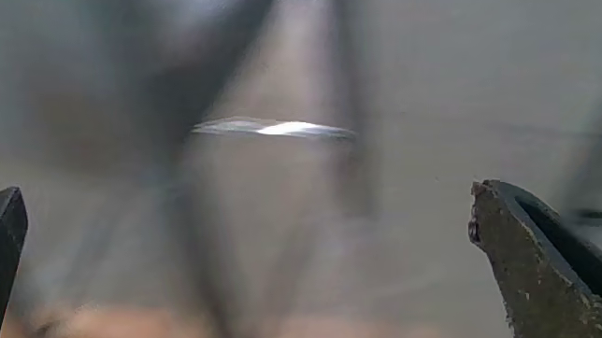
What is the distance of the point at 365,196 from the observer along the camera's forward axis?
3.423 ft

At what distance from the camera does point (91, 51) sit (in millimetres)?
319

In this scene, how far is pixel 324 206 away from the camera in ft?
3.403

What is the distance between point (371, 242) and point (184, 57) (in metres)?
0.621

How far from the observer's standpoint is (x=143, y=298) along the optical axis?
0.950 meters

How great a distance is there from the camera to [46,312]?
0.951 m

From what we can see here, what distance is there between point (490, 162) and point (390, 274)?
10.75 inches

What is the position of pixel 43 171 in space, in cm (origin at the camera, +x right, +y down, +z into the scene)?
(-18.2, 0.1, 40.1)

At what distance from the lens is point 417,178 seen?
105.4 centimetres

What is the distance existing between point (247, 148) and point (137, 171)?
30.63 inches

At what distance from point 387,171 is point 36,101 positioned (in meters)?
0.785

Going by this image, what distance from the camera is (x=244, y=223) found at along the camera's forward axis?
3.391 ft

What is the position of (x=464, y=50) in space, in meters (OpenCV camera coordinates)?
(0.307, -0.225, 1.237)

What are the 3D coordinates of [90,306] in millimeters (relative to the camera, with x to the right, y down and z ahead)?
(-355, 232, 950)

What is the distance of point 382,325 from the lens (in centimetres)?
87.9

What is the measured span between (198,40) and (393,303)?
1.928ft

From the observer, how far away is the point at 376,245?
3.196 ft

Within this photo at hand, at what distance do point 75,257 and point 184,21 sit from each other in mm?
707
